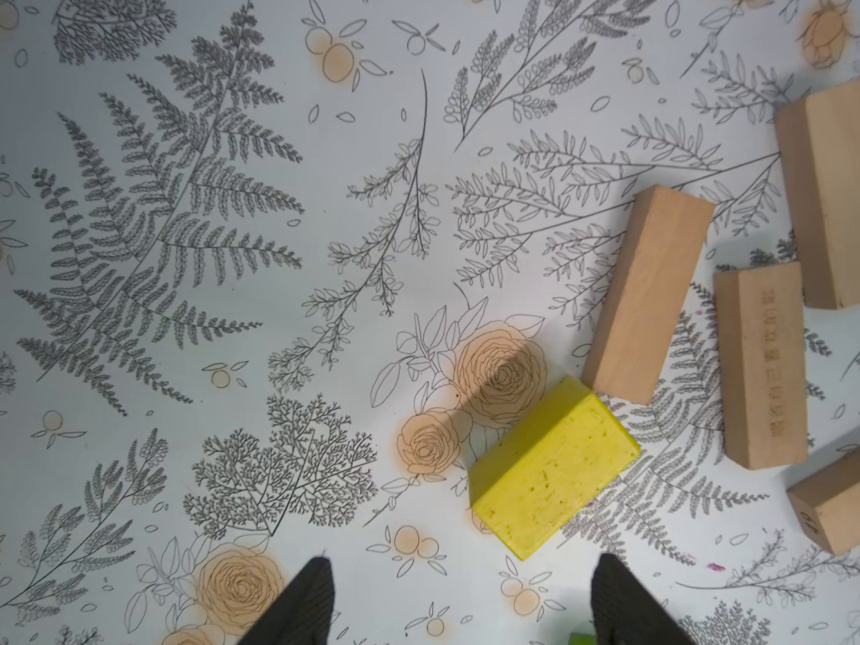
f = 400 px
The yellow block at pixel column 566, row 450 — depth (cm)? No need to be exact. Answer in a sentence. Along the camera's viewing axis, the yellow block at pixel column 566, row 450 is 14 centimetres out.
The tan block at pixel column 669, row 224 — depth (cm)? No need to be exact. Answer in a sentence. Along the camera's viewing axis, the tan block at pixel column 669, row 224 is 15 centimetres out.
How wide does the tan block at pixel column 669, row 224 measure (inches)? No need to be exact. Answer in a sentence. To fit around the tan block at pixel column 669, row 224, the fingers should spread 1 inch.
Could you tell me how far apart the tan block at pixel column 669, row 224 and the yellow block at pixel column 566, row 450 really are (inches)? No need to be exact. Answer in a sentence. The tan block at pixel column 669, row 224 and the yellow block at pixel column 566, row 450 sit about 3 inches from each other.
